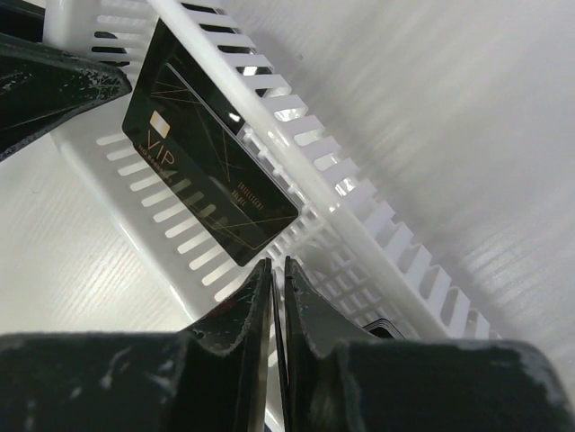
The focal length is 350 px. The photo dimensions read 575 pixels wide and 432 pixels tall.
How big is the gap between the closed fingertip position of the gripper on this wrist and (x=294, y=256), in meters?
0.013

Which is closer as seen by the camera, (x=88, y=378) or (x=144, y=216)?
(x=88, y=378)

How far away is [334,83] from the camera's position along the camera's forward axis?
0.521 ft

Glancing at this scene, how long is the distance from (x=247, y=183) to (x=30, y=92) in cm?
9.3

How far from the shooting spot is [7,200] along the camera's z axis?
0.827 ft

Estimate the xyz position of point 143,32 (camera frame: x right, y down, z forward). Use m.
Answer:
(-0.063, -0.081, 0.152)

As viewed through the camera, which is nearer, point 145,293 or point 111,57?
point 111,57

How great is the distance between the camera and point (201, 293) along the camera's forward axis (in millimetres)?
160

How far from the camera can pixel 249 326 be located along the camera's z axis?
0.262 feet

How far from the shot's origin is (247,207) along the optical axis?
0.524 ft

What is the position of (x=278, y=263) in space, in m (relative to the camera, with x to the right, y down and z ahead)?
(-0.004, 0.021, 0.166)

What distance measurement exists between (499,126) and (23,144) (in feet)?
0.649

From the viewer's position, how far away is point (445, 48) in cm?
14.1

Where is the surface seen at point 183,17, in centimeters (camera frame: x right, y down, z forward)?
(-3.6, -7.0, 12.2)

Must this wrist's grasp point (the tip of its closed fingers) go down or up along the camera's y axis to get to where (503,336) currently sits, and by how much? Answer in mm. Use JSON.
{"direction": "down", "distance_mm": 30}

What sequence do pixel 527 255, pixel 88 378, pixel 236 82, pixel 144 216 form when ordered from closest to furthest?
pixel 88 378 → pixel 236 82 → pixel 527 255 → pixel 144 216

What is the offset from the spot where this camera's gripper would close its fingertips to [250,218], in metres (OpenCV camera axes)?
(-0.013, -0.021, 0.012)

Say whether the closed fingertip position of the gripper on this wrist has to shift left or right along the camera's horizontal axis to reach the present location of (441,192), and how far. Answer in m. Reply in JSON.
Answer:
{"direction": "right", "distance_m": 0.069}

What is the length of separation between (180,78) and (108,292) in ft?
0.498

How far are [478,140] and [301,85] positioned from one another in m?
0.080

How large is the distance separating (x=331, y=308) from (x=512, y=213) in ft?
0.315

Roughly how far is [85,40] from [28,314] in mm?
220

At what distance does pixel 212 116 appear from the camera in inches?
5.89

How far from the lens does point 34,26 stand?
0.138 meters

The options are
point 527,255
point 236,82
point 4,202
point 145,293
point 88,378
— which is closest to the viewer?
point 88,378

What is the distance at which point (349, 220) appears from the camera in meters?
0.119

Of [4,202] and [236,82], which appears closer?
[236,82]
